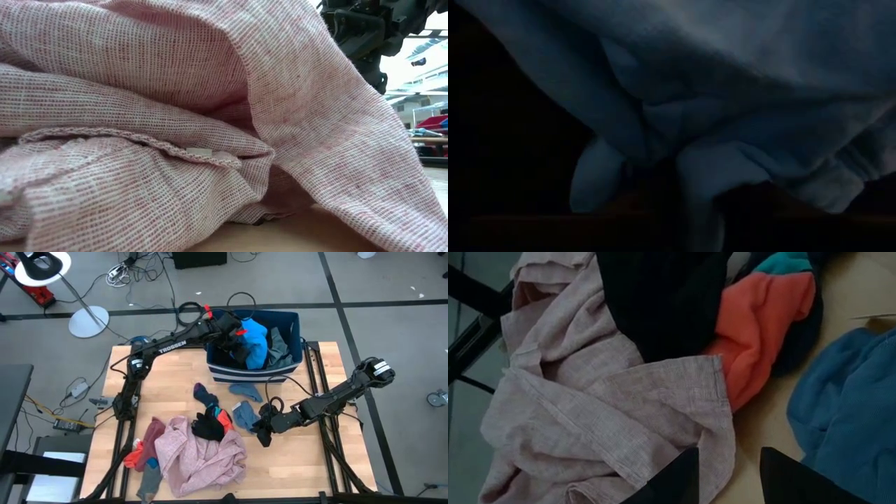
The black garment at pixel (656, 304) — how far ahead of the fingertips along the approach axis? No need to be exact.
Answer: 136 mm
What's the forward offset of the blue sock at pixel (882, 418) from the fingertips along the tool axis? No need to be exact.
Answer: 47 mm
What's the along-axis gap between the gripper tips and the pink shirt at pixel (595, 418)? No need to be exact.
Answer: 103 mm
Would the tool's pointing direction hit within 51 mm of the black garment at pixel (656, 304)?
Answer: no
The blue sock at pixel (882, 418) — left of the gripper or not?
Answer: no
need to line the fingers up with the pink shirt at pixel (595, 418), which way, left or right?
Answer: left
